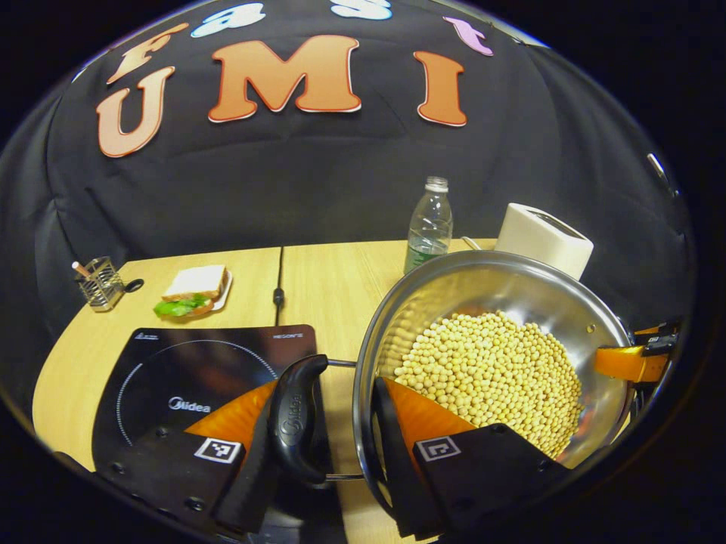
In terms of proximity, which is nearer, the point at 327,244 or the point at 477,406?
the point at 477,406

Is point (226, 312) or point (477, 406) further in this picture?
point (226, 312)

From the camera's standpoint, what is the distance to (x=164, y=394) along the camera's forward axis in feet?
0.47

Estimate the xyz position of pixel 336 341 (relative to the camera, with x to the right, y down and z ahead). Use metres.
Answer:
(-0.034, 0.108, 0.312)

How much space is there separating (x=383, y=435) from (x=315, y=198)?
1.748 ft

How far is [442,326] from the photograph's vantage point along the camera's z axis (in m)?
0.21

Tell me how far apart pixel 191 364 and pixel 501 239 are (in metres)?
0.60

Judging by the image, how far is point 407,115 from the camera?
0.44 m

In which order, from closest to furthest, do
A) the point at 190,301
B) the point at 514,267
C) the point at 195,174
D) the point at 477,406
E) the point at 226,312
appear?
the point at 477,406 → the point at 514,267 → the point at 190,301 → the point at 226,312 → the point at 195,174

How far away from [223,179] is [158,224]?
9.93 inches

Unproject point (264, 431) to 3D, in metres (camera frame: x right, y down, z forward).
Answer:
(-0.038, 0.077, 0.073)

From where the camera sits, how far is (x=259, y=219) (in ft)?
1.71

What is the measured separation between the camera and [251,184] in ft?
1.54

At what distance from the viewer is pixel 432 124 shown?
45.7 cm

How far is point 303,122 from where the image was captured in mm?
409

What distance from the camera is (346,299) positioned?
392 millimetres

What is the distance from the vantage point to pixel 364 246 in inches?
22.14

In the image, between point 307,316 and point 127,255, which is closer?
point 307,316

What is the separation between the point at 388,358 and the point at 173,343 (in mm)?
247

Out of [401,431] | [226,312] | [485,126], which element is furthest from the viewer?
[485,126]

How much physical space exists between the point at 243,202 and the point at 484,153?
0.65 metres

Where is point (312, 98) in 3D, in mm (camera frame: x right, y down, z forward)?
(-87, -425, 377)

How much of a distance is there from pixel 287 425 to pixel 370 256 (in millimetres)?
456
